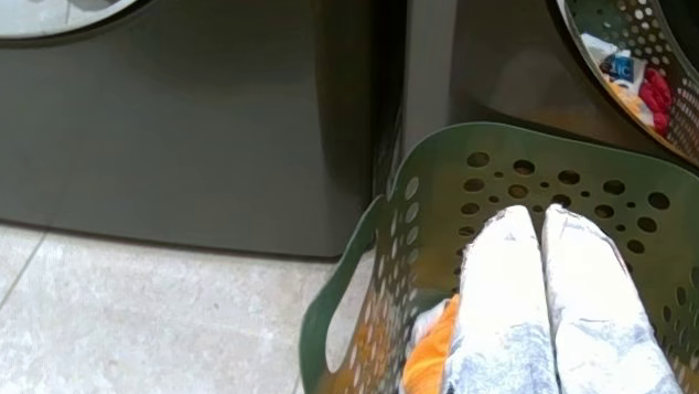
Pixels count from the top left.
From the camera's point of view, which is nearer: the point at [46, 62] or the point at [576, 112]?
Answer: The point at [576, 112]
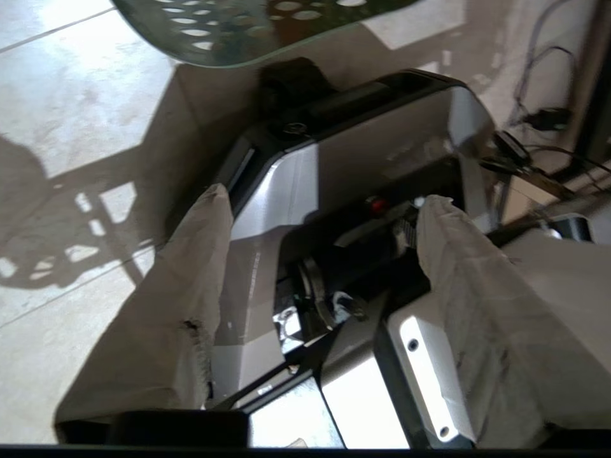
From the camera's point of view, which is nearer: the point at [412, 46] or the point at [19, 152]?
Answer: The point at [19, 152]
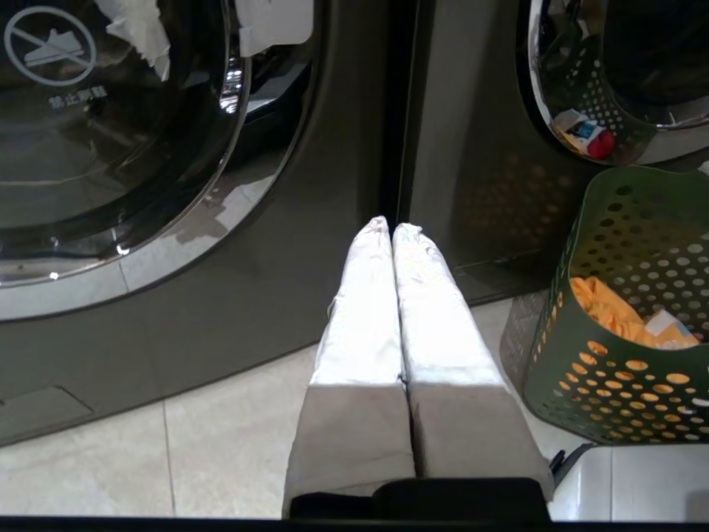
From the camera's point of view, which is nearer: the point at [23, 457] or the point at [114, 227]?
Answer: The point at [114, 227]
